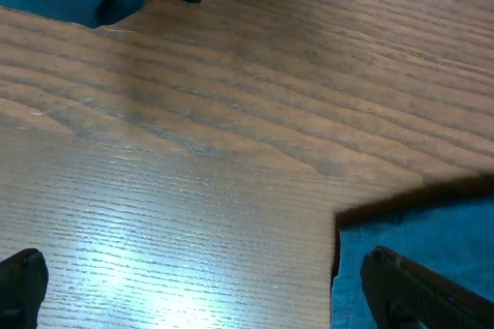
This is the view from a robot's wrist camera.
Question: Does the blue fabric at [468, 238] lie on the left-hand or right-hand side of the gripper?
Answer: right

Question: Please tell me the depth of the blue fabric at [468, 238] as seen from the camera. (Unit: centimetres)
Answer: 23.7

